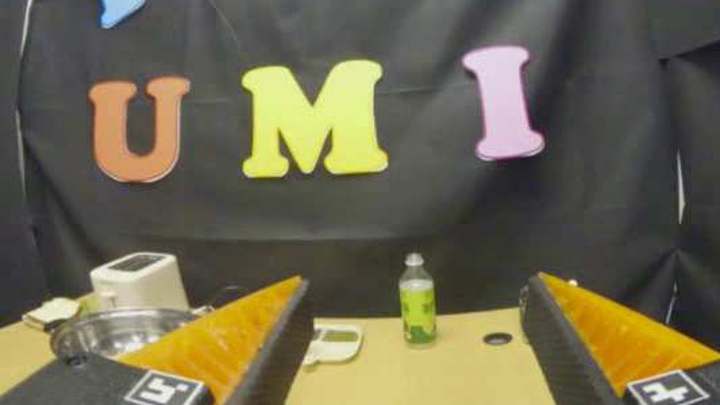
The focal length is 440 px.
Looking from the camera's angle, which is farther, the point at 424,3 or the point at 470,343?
the point at 424,3

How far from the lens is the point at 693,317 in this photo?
0.83m

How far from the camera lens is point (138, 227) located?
1076 mm

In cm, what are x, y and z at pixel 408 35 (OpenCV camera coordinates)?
(11.6, -46.6, 99.4)

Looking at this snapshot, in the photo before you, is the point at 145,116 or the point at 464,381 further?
the point at 145,116

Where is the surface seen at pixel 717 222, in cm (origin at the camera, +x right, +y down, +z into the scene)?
(79.5, 10.2, 74.1)

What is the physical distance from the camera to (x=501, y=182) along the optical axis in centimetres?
98.8

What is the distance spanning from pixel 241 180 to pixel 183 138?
200mm

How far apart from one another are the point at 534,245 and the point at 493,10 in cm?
68.0

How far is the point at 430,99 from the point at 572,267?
0.60m

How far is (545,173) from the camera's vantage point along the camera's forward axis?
3.195ft

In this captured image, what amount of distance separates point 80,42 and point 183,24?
1.157ft

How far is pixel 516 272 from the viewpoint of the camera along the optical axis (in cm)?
101.4

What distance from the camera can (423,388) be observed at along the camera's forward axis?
63.4 cm

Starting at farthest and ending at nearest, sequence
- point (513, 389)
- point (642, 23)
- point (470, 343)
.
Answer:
point (642, 23), point (470, 343), point (513, 389)

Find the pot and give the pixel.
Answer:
[120, 331]

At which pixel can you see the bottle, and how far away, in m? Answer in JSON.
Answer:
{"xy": [418, 303], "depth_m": 0.740}

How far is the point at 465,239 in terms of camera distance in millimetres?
1016

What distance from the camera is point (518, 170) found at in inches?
38.61
